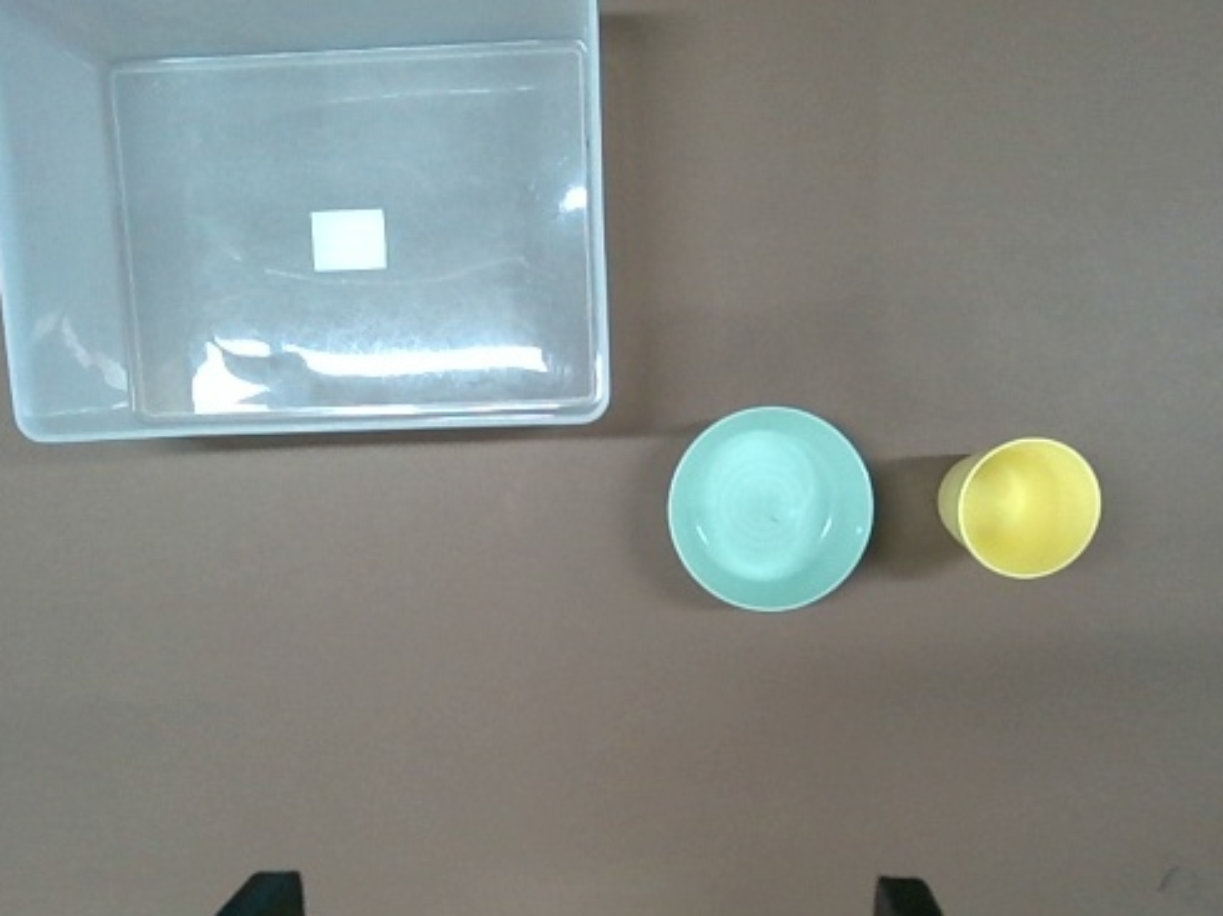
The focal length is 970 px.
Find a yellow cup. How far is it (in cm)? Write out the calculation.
Pixel: (1022, 502)
Edges: (1019, 440), (1019, 577)
Size in the image = 577 - 440 = 137 px
Actual size ≈ 7.7 cm
Depth = focal length * actual size / size in the image = 970 * 7.7 / 137 = 54.5 cm
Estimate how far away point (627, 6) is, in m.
0.57
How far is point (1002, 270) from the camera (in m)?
0.58
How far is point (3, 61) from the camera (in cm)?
50.9
